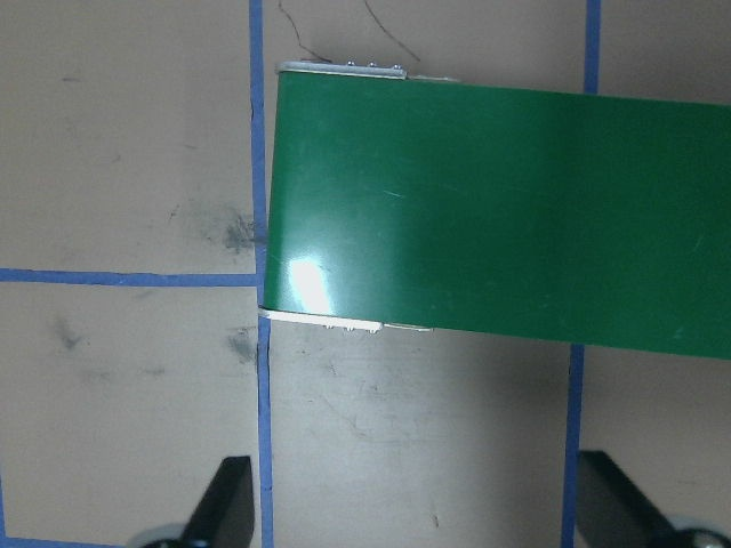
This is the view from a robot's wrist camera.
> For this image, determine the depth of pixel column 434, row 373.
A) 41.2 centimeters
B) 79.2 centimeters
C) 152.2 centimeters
A
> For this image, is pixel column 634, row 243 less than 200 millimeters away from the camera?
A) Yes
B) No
B
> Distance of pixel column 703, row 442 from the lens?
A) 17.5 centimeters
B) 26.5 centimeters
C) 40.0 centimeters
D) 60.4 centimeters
C
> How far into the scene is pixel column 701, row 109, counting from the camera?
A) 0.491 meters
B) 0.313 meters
B
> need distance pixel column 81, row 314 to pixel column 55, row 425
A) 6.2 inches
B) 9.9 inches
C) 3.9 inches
C
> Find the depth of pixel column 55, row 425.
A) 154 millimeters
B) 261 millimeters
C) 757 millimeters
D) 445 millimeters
D
